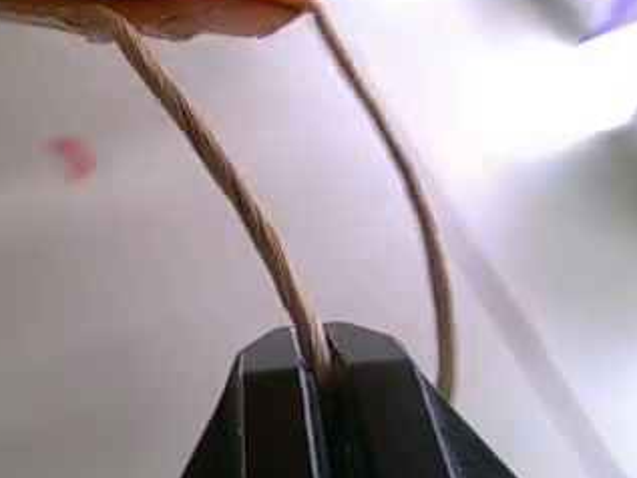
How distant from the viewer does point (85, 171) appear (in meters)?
0.19

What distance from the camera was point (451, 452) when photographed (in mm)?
72

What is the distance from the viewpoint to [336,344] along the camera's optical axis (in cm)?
8.6

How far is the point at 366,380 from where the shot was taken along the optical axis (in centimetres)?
7.9

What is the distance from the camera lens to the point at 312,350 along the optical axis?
0.285 ft

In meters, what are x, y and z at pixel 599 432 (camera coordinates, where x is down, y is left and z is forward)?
(0.068, -0.098, 0.288)

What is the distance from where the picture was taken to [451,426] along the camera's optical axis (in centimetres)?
7.6

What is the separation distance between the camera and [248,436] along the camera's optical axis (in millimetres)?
73

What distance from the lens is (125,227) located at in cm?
18.4

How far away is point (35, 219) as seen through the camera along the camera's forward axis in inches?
6.73
